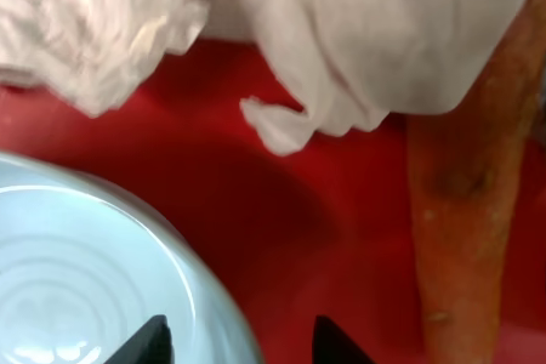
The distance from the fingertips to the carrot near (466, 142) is 0.070 meters.
